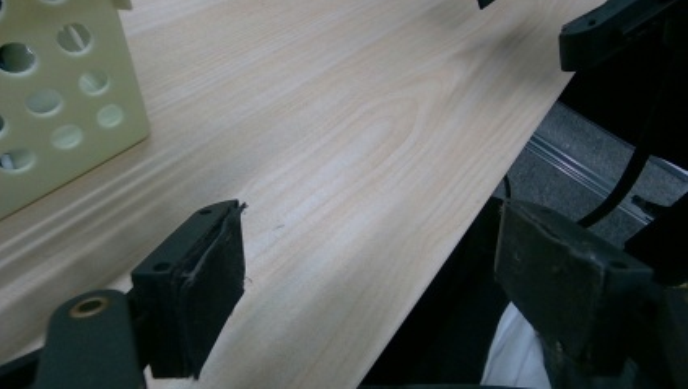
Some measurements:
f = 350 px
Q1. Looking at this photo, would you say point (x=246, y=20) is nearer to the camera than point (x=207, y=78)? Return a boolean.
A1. False

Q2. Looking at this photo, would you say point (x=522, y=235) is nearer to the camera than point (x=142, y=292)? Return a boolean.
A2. False

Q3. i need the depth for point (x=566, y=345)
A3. Approximately 2.7 inches.

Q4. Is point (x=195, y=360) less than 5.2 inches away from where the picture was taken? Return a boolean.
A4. True

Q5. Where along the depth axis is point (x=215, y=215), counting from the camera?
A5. Approximately 3.3 inches.

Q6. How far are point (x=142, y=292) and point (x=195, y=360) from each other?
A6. Approximately 0.7 inches.

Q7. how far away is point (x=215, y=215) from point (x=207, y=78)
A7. Approximately 4.5 inches.

